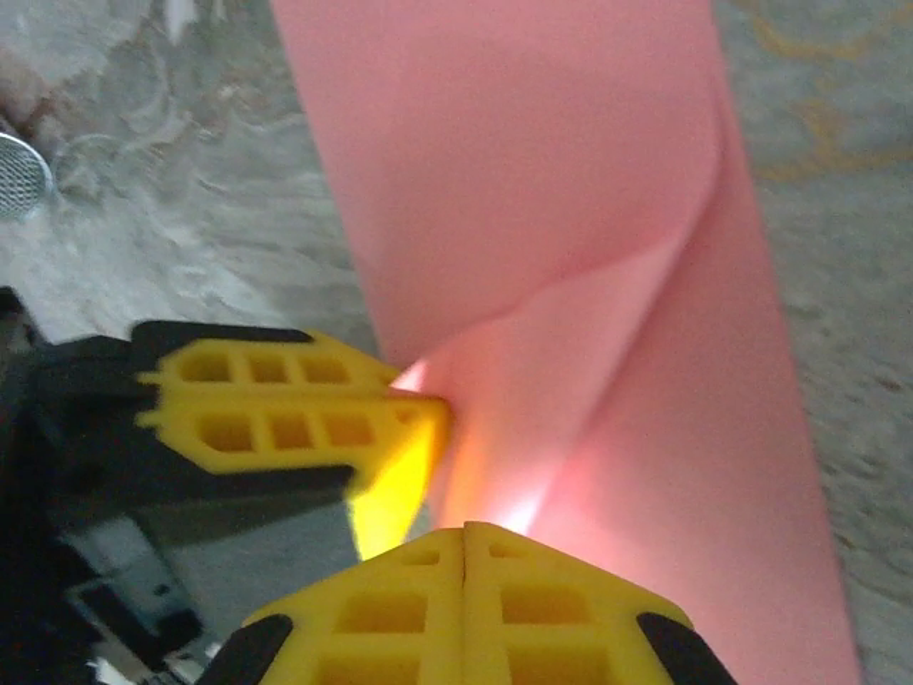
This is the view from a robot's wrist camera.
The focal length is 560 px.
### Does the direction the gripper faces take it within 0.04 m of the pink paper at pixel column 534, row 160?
no

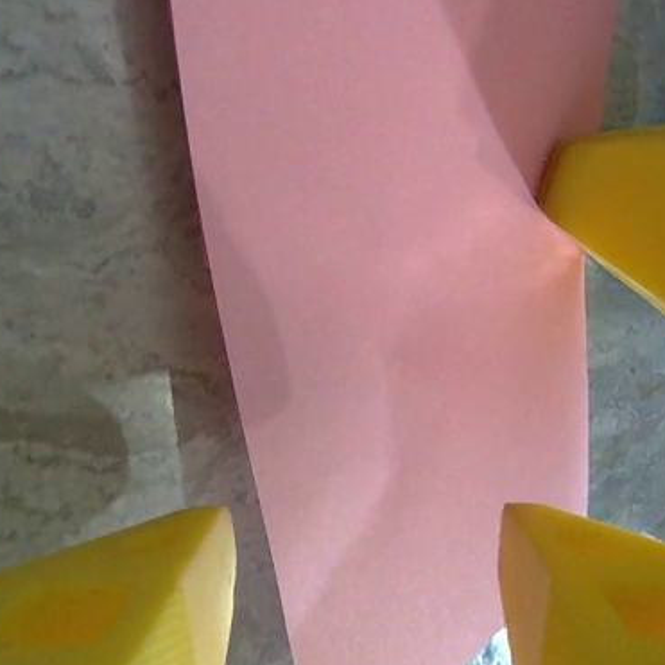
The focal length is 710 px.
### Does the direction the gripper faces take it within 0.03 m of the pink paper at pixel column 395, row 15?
no

